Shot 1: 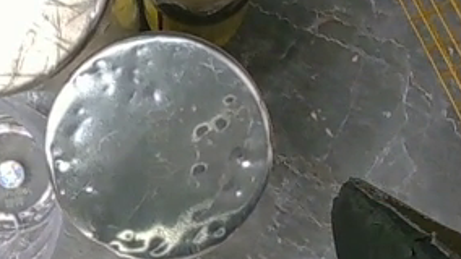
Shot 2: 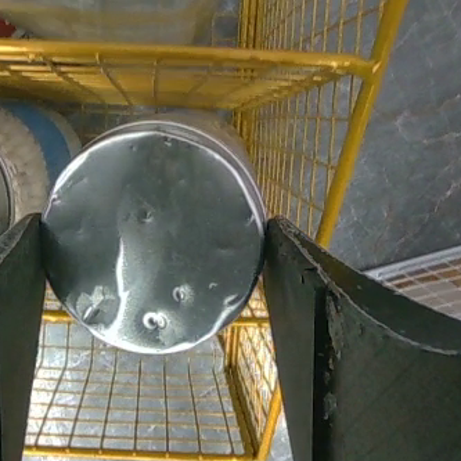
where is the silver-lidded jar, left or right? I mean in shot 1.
left
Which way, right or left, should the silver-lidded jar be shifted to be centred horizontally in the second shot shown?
right
